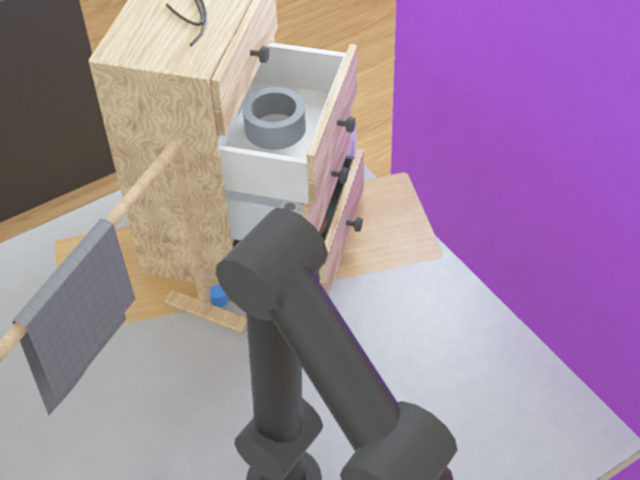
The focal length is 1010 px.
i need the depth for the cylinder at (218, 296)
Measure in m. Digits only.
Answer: 1.75
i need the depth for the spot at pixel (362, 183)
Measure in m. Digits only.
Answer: 1.91
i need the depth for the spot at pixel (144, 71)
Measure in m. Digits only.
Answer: 1.45
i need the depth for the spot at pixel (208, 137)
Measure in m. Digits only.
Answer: 1.52
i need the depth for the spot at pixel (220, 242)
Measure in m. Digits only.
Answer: 1.70
